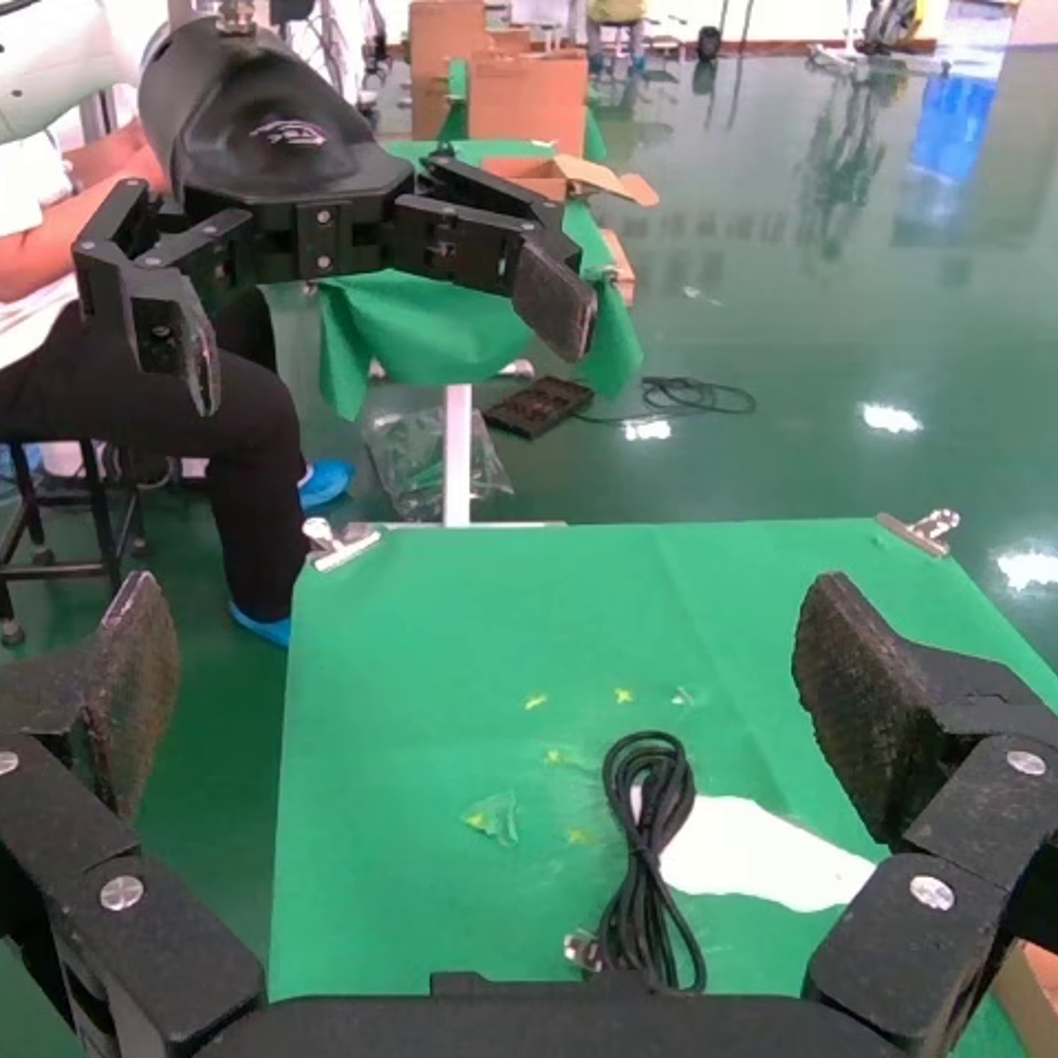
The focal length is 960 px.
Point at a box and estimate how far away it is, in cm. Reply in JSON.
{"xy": [525, 87], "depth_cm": 263.9}
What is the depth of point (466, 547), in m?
0.904
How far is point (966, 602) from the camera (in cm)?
81.8
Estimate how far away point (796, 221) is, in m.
3.961
